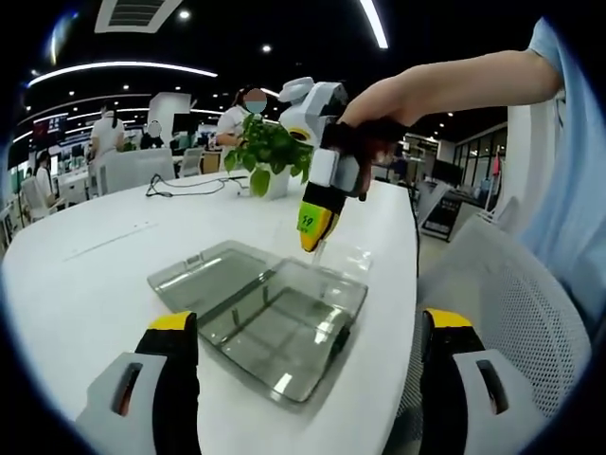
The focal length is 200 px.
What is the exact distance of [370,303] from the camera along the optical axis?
0.847 feet

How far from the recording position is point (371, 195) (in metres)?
1.009

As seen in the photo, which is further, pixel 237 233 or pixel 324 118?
pixel 237 233

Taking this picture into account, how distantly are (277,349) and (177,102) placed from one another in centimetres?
597.4

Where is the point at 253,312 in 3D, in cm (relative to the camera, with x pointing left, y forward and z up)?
(6.4, 21.4, -10.1)

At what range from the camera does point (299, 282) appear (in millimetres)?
263

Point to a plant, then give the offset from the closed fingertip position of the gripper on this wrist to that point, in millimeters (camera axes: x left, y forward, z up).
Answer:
[270, 151], offset (128, 502, 306)

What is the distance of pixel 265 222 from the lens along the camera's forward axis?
49.7 cm

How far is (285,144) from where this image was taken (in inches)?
24.00

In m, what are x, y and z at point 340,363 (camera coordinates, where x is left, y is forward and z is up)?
(-0.033, 0.166, -0.139)

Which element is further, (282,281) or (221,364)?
(282,281)

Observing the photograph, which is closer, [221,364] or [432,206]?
[221,364]

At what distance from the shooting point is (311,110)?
174mm

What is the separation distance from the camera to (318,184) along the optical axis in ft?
0.566

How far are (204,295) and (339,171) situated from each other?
0.643 feet

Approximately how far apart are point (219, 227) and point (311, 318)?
31.9 centimetres

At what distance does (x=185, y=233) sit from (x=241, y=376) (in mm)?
342

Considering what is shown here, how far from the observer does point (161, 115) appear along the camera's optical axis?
347.7 centimetres
